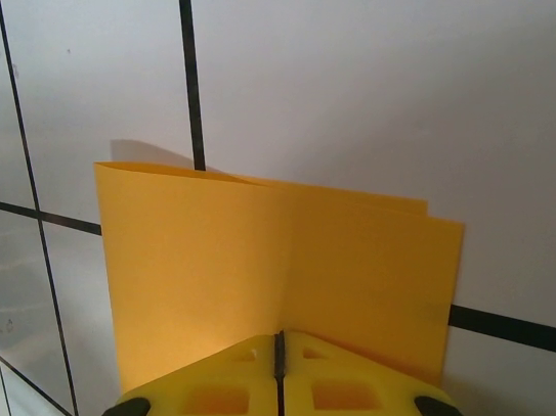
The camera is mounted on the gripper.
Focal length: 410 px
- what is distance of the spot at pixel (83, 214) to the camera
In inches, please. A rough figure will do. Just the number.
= 5
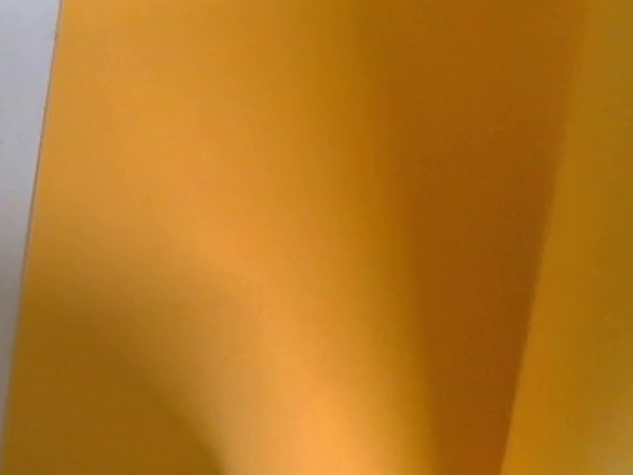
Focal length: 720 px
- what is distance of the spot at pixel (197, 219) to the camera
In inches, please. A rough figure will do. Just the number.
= 3
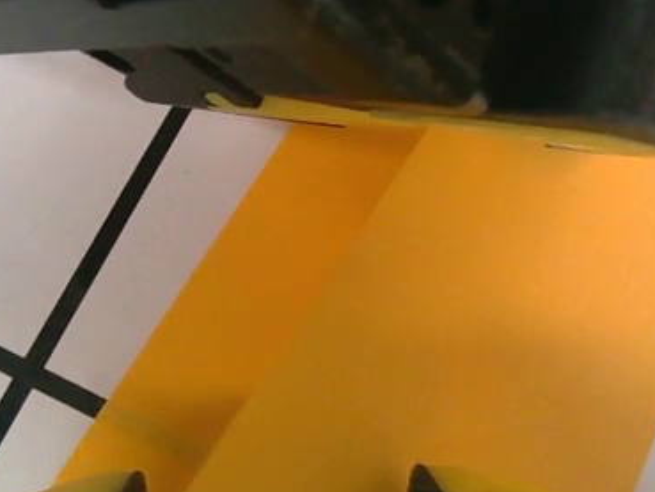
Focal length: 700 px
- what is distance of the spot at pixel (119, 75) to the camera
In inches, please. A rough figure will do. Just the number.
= 6
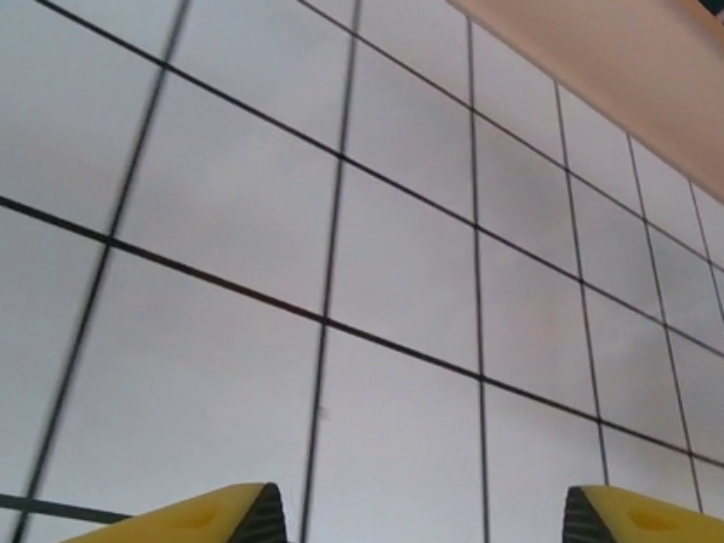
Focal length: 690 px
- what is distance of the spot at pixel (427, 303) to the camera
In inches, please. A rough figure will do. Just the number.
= 14
